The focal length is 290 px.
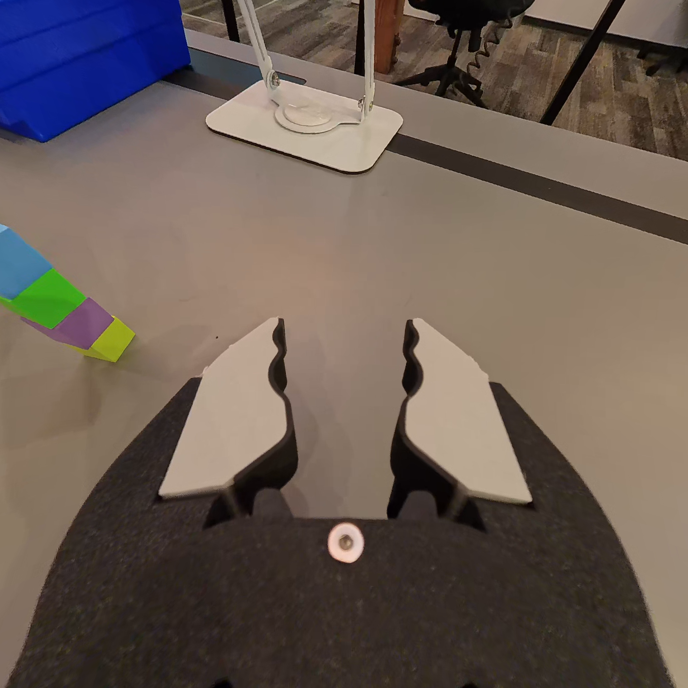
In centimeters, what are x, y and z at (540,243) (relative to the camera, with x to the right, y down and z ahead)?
(20.2, -10.3, 29.6)

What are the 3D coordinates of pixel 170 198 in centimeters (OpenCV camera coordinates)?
(-17.9, -15.0, 29.7)

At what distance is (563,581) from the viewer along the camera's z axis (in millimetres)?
49

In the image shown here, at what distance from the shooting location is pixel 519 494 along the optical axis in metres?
0.061

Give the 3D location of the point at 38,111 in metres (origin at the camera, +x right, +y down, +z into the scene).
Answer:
(-0.329, -0.250, 0.312)

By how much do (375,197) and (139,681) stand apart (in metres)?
0.353

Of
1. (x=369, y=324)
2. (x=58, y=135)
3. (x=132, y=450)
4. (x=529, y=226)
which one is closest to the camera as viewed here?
(x=132, y=450)

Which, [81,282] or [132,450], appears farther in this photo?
[81,282]

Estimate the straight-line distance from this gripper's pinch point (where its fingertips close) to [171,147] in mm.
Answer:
359

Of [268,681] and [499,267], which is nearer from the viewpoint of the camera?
[268,681]

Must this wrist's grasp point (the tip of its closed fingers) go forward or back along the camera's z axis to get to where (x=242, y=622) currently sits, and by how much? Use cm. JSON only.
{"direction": "back", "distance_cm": 10.2}

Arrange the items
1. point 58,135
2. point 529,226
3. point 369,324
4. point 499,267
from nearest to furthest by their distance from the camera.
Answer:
point 369,324, point 499,267, point 529,226, point 58,135

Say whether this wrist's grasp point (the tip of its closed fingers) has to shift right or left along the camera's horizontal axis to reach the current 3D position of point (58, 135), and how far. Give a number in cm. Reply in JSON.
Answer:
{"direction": "left", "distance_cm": 33.4}

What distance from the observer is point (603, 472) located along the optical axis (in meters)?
0.190

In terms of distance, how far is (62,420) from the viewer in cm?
18.7

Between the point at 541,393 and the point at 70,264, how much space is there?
0.398 m

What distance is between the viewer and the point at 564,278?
0.274 meters

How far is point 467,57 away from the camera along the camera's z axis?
2.448 m

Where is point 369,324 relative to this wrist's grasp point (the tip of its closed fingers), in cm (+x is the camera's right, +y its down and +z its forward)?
(2.1, -0.6, 9.4)

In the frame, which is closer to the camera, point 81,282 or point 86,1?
point 81,282

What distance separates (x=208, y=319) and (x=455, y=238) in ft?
0.806

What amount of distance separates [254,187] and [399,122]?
231 millimetres

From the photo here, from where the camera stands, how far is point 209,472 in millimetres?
64

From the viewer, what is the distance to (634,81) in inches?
94.99

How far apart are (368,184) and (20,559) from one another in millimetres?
398

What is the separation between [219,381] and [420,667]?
0.249ft

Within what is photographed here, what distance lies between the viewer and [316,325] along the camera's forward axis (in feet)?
0.767
